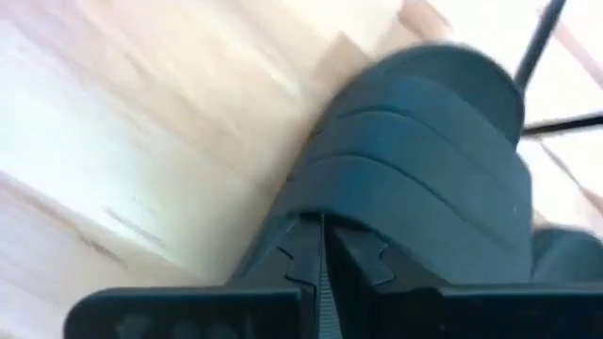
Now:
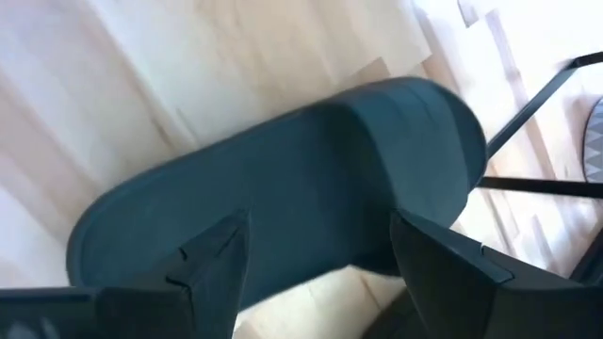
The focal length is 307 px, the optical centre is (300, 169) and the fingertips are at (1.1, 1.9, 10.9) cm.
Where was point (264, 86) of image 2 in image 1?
[205, 133]
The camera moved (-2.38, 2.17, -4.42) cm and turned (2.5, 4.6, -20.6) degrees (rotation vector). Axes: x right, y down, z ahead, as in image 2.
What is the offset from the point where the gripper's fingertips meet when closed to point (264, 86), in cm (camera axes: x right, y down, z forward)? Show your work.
In image 1: (205, 133)
Lens distortion: small
Corrected for the turn = (205, 133) rotated by (-2.5, -4.6, 20.6) degrees = (195, 109)
Parallax in x = 195 - 264 = -69 px
Pixels from centre = 195 - 300 = -105 px
Depth = (focal length * move right - pixels from centre * move ahead) / parallax = (307 * (-2.38) - (-105) * (-4.42)) / (-69) = (-730.66 - 464.1) / (-69) = -1194.76 / (-69) = 17.3 cm
Right of the camera = (x - centre x) * depth / focal length = (264 - 300) * 17.3 / 307 = -2.0 cm
Down from the camera = (y - centre y) * depth / focal length = (86 - 169) * 17.3 / 307 = -4.7 cm
From the fingertips = (right, down, depth) - fingertips = (-2.0, -4.7, 17.3) - (1.1, 1.9, 10.9) = (-3.1, -6.6, 6.4) cm
Is that point where the fingertips would close? no
